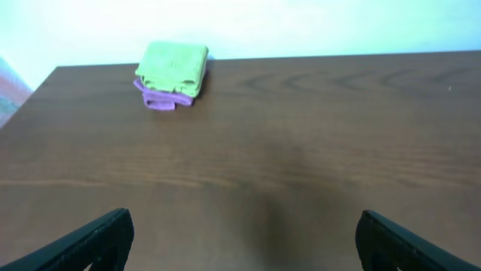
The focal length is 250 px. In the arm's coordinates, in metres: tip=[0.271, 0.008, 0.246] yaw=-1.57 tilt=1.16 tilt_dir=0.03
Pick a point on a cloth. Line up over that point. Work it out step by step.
Cloth: pixel (170, 70)
Going straight down, the gripper lands: below the image
Error right in the image ~ -0.156 m
Error up in the image ~ 0.376 m
Image right, in the arm's axes = (cos(yaw), sin(yaw)) = (cos(-1.57), sin(-1.57)) = (0.001, -1.000)
Image up, in the arm's axes = (-sin(yaw), cos(yaw)) = (1.000, 0.001)
Move = error right * image right + error up * image up = -0.156 * (0.001, -1.000) + 0.376 * (1.000, 0.001) = (0.376, 0.156) m
Target = tip + move = (0.271, 0.008) + (0.376, 0.156) = (0.647, 0.164) m
Distance to move = sqrt(0.376**2 + 0.156**2) = 0.407 m
Lined up already (within 0.02 m)? 0.407 >= 0.02, so no
